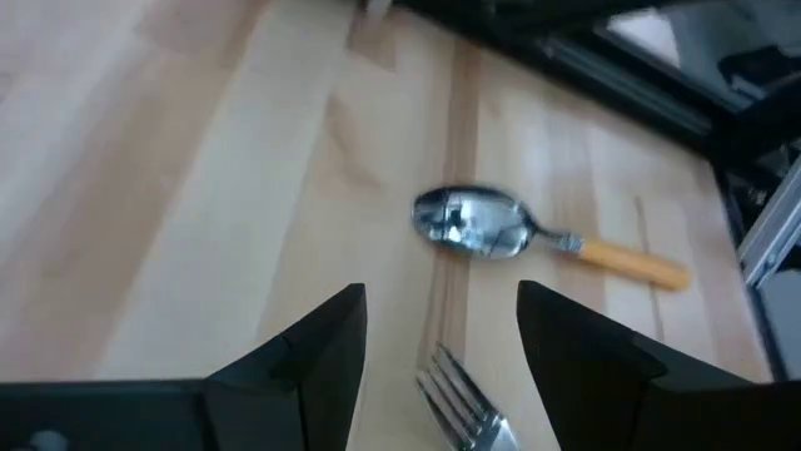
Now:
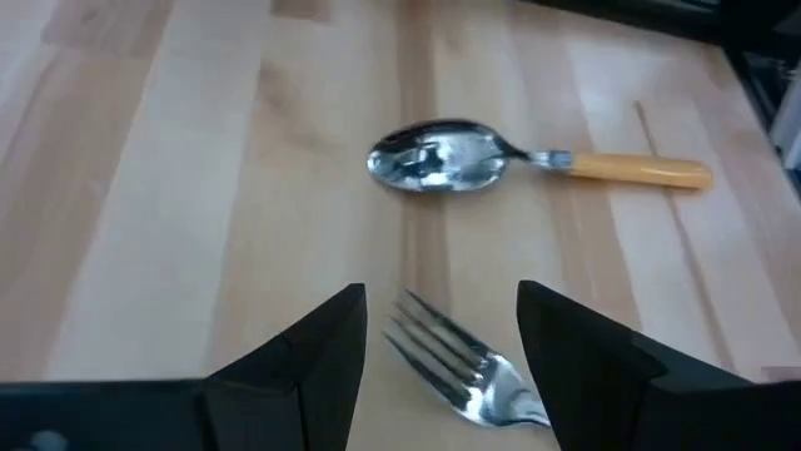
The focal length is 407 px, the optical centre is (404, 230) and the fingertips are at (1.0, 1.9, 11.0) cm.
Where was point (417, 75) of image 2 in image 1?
[462, 135]
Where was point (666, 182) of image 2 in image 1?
[652, 278]
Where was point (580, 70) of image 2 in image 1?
[596, 159]
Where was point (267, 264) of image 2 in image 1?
[309, 292]
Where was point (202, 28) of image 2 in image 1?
[281, 50]
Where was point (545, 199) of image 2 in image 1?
[554, 277]
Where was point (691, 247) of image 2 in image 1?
[663, 337]
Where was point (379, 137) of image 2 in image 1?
[424, 186]
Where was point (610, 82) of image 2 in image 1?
[619, 175]
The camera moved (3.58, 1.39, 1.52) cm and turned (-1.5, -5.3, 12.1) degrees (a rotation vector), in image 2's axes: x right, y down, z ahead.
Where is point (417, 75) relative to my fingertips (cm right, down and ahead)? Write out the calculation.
In image 1: (462, 135)
Lens distortion: small
With the camera's turn undone = (462, 135) rotated by (1.5, 5.3, -12.1) degrees = (478, 108)
Disparity in x = 478 − 417 = 61 px
Pixels from centre = 478 − 404 = 74 px
Depth = (focal length × move right − pixels from centre × move ahead) ÷ disparity = (407 × 3.58 − 74 × 1.52) ÷ 61 = (1457.06 − 112.48) ÷ 61 = 1344.58 ÷ 61 = 22.0 cm
Right of the camera = (x − centre x) × depth ÷ focal length = (417 − 404) × 22.0 ÷ 407 = 0.7 cm
Down from the camera = (y − centre y) × depth ÷ focal length = (75 − 230) × 22.0 ÷ 407 = -8.4 cm
Offset = (right, down, depth) − fingertips = (0.7, -8.4, 22.0) − (1.0, 1.9, 11.0) = (-0.3, -10.3, 11.0) cm
Between the fingers? no
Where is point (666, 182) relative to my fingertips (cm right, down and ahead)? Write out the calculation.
In image 1: (652, 278)
Lens distortion: small
With the camera's turn undone = (652, 278) rotated by (1.5, 5.3, -12.1) degrees = (710, 210)
Disparity in x = 710 − 666 = 44 px
Pixels from centre = 710 − 404 = 306 px
Depth = (focal length × move right − pixels from centre × move ahead) ÷ disparity = (407 × 3.58 − 306 × 1.52) ÷ 44 = (1457.06 − 465.12) ÷ 44 = 991.94 ÷ 44 = 22.5 cm
Right of the camera ≈ 14.6 cm
Down from the camera ≈ -2.7 cm
Offset = (right, down, depth) − fingertips = (14.6, -2.7, 22.5) − (1.0, 1.9, 11.0) = (13.6, -4.6, 11.5) cm
Between the fingers? no
